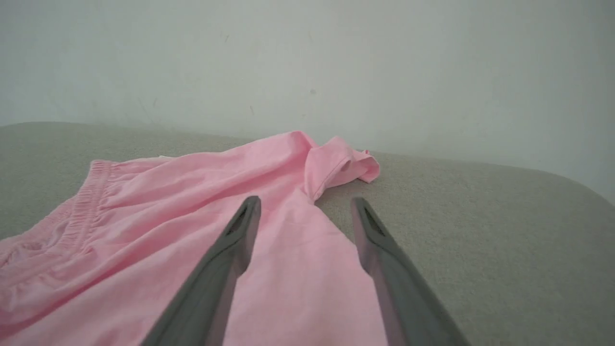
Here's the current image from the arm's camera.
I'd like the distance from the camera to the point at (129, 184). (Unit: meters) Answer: 0.229 meters
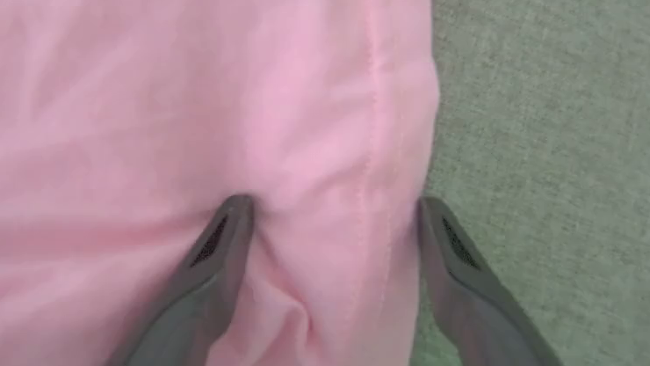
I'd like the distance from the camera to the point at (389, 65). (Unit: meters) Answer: 0.099 meters
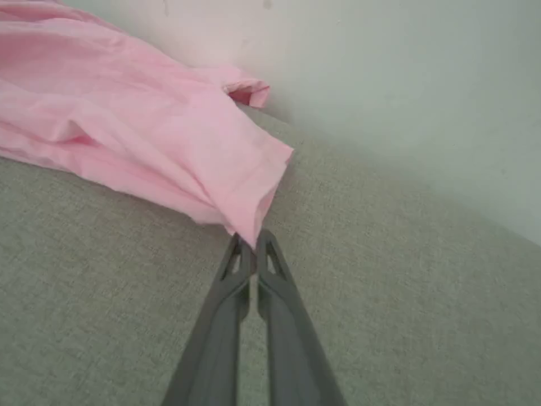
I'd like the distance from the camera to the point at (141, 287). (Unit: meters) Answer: 0.153 meters
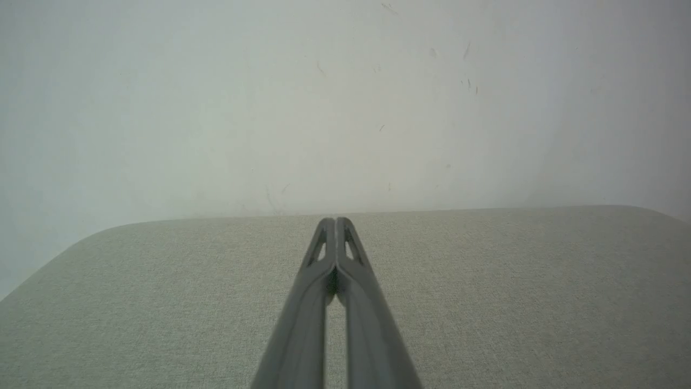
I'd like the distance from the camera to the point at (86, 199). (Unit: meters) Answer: 0.552 meters
